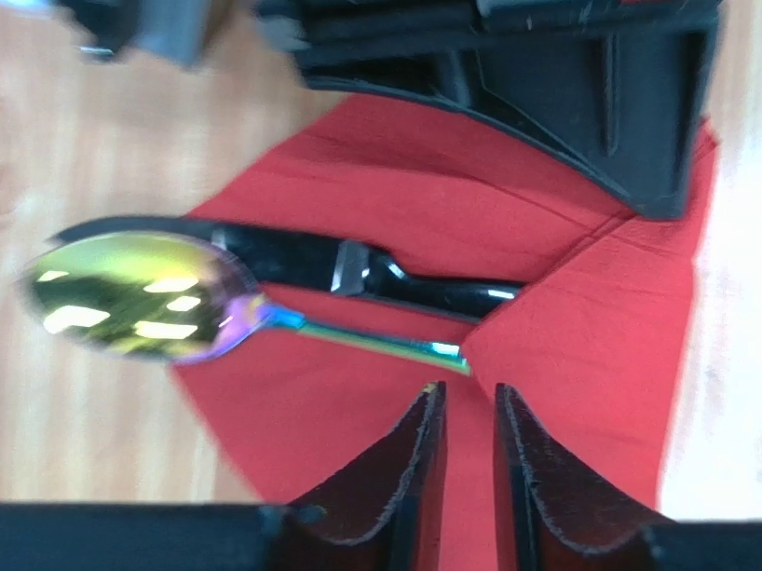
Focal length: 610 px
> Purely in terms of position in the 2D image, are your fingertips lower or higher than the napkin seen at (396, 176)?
The fingertips are lower in the 2D image.
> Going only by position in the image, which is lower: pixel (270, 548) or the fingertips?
Pixel (270, 548) is lower in the image.
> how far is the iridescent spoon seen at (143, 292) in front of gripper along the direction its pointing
1.6 in or so.
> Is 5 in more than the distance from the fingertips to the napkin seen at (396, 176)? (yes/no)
yes
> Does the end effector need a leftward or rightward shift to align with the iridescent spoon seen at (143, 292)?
Left, as far as I can tell.
